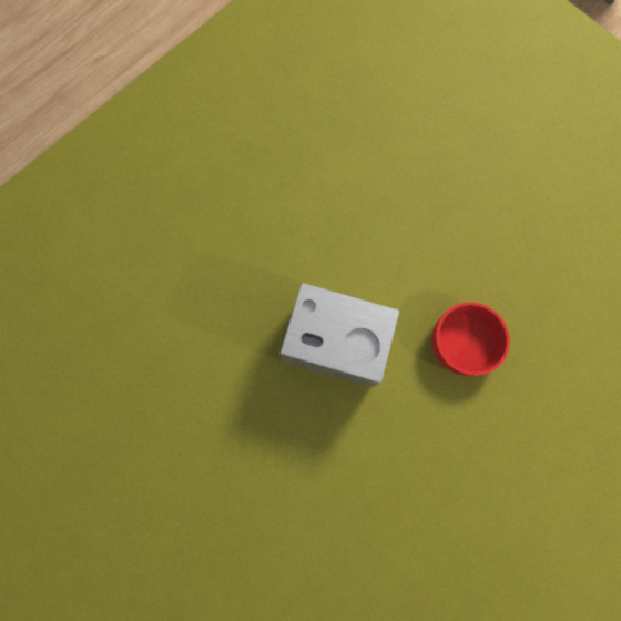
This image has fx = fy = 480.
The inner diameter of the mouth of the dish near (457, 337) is 6.9 centimeters.
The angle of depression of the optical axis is 77 deg.
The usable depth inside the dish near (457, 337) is 2.2 centimeters.
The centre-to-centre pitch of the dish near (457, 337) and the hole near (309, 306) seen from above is 17.0 centimeters.
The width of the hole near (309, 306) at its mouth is 1.3 centimeters.
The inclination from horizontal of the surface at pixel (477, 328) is 0 deg.
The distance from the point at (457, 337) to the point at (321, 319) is 16.2 centimeters.
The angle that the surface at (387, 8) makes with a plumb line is 90 deg.
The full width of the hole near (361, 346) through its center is 3.4 centimeters.
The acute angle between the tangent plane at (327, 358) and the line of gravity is 90 deg.
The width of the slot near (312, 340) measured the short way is 1.1 centimeters.
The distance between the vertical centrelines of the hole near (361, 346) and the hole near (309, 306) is 6.2 centimeters.
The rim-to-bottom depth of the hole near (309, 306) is 0.5 centimeters.
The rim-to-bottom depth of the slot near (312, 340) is 2.1 centimeters.
